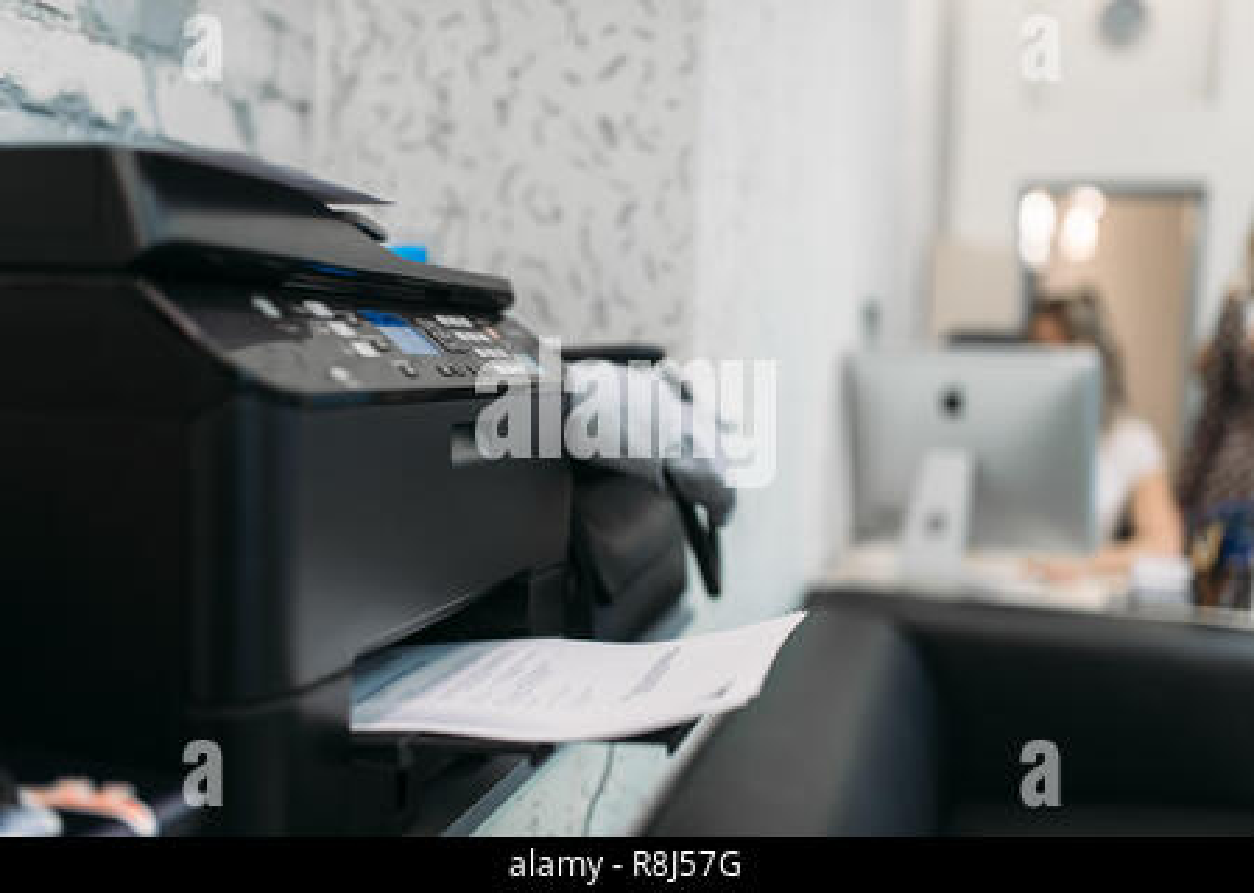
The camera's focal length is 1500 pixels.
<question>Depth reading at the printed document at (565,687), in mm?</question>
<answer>751 millimeters.</answer>
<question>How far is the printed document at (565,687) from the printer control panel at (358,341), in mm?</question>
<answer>200 millimeters.</answer>
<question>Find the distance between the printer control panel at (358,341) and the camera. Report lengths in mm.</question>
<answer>734 millimeters.</answer>
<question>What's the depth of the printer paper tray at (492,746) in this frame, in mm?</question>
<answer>703 millimeters.</answer>
